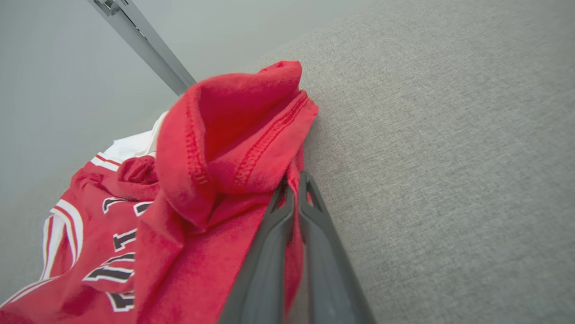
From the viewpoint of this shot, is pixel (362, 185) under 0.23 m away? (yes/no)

Yes

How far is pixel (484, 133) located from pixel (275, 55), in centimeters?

It comes to 24.5 cm.

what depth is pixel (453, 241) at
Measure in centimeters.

Maybe 10.9 cm.

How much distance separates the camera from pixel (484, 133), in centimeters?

Maybe 13.4 cm.

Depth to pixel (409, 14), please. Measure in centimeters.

Maybe 24.2 cm.

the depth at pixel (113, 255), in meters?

Its depth is about 0.157 m.

